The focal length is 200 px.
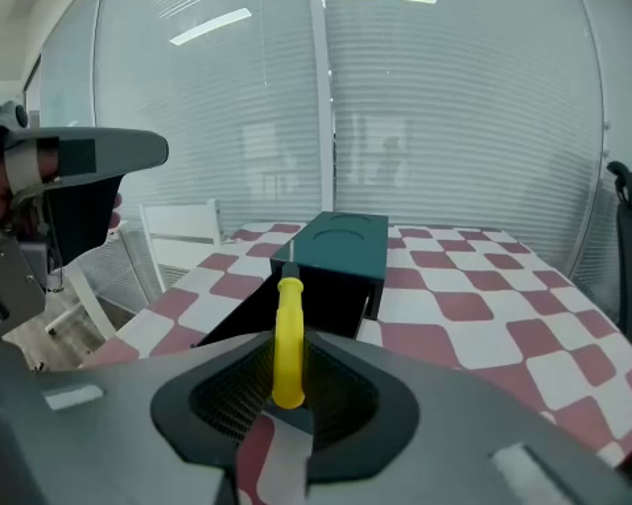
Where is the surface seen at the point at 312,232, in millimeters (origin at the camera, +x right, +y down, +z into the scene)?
(-6, -33, 328)

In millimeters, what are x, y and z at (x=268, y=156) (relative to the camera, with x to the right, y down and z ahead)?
(-133, -277, 521)

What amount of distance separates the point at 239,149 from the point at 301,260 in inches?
18.31

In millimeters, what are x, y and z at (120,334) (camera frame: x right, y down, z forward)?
(-260, 118, 188)

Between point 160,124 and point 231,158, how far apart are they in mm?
332

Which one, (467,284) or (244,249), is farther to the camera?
(244,249)

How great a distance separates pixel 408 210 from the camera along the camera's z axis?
1.757ft

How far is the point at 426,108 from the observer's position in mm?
407

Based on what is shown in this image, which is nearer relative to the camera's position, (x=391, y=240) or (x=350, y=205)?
(x=391, y=240)

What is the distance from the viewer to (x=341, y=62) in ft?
1.26

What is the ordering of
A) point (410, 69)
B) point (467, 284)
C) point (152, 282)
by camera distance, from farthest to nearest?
point (152, 282) → point (410, 69) → point (467, 284)

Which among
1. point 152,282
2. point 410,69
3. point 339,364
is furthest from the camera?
point 152,282

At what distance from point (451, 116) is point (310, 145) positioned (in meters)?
0.39

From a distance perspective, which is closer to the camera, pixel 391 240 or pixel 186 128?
pixel 391 240

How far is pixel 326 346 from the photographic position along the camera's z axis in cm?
9.1

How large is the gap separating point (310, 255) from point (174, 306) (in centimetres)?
21.6

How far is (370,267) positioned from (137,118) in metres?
0.94

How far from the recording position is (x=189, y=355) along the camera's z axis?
70mm

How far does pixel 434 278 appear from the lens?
0.32 meters

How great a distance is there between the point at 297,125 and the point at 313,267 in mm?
429

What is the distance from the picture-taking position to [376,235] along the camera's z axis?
31.6 centimetres

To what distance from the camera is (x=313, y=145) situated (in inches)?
19.41

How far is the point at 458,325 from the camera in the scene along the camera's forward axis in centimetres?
22.4
